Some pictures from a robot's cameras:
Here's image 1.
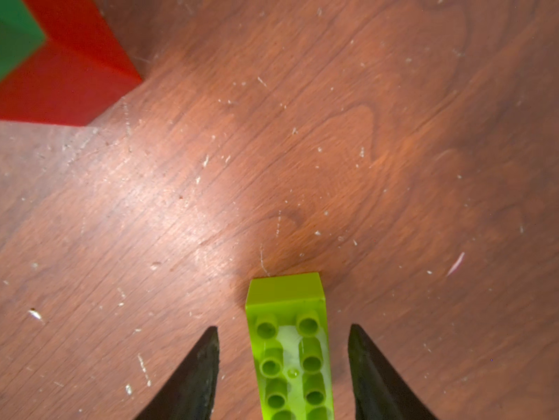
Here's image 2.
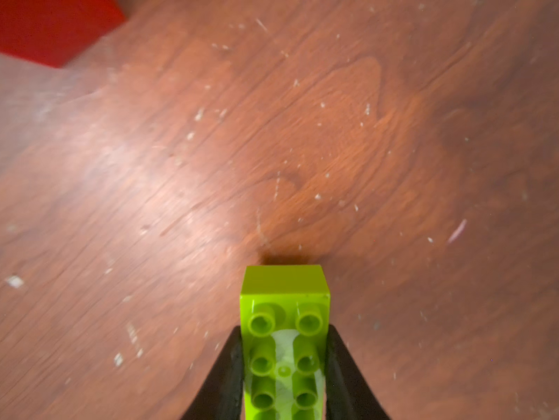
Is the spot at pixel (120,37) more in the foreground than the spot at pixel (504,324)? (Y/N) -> Y
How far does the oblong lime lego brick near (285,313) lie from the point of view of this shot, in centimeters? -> 8.5 centimeters
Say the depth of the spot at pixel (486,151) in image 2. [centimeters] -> 9.3 centimeters
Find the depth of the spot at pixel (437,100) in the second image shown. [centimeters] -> 8.7 centimeters
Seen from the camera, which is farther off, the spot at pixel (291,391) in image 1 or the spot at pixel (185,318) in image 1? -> the spot at pixel (185,318) in image 1
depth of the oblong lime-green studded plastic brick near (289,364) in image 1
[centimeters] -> 9.1 centimeters
